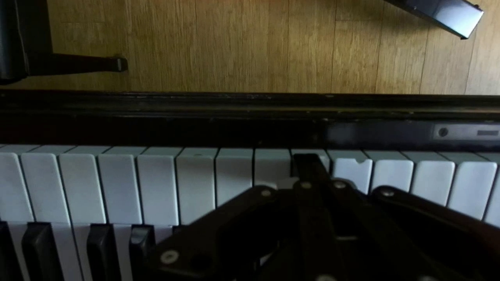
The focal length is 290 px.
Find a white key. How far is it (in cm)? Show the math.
Pixel: (195, 158)
Edge pixels: (177, 185), (214, 187)
Size in the image = √((214 − 177)² + (187 − 185)²) = 37 px
True size ≈ 2.3 cm
Depth = focal length × true size ÷ size in the image = 290 × 2.3 ÷ 37 = 18.0 cm
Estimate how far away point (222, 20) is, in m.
0.855
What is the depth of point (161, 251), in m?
0.087
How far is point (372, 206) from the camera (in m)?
0.104
